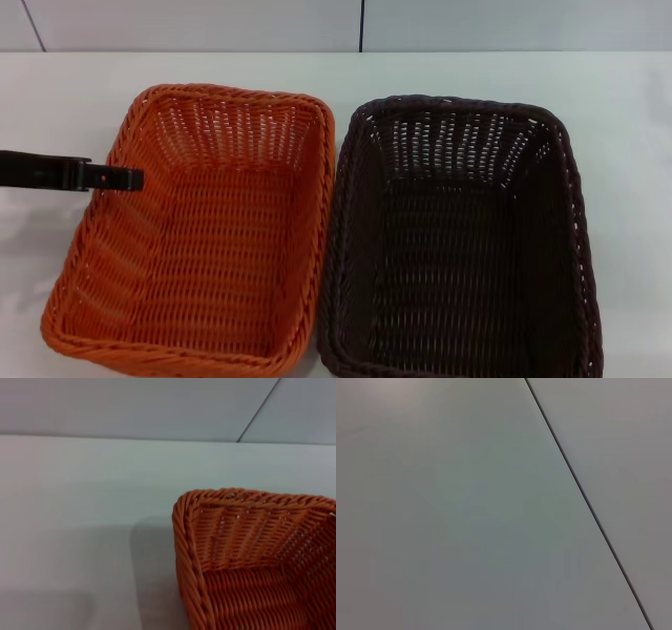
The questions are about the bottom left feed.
1. If you measured straight from the spot at pixel (36, 492) to the spot at pixel (41, 495) with a ruler, what would you get? Measure in centimetres. Answer in a sentence.
The distance of the spot at pixel (36, 492) from the spot at pixel (41, 495) is about 0.6 cm.
2. Tell me how far into the scene the spot at pixel (187, 403) sits, measured from the camera. Measure in centimetres. Answer in a sentence.
The spot at pixel (187, 403) lies at roughly 38.2 cm from the camera.
3. Can you estimate how far the spot at pixel (156, 571) is from the spot at pixel (304, 426)? Measure in centimetres. Answer in a sentence.
Taking depth into account, the spot at pixel (304, 426) and the spot at pixel (156, 571) are 34.5 cm apart.
4. Tell me which of the spot at pixel (304, 426) and the spot at pixel (41, 495) sits nearer to the lens. Answer in a sentence.
Comparing the spot at pixel (304, 426) and the spot at pixel (41, 495), the smaller distance from the camera belongs to the spot at pixel (41, 495).
5. Determine whether the spot at pixel (54, 543) or the spot at pixel (200, 395) is closer to the camera. Answer in a sentence.
The spot at pixel (54, 543) and the spot at pixel (200, 395) differ in depth, and the closer of them is the spot at pixel (54, 543).
6. Tell me how far into the scene the spot at pixel (36, 492) sits, measured from the camera. Measure in centimetres. Answer in a sentence.
The photo places the spot at pixel (36, 492) at a depth of 33.0 cm.
7. I want to know how far the spot at pixel (156, 571) is from the camera. Measure in centimetres. Answer in a sentence.
Measured from the camera, the spot at pixel (156, 571) is 31.8 cm away.
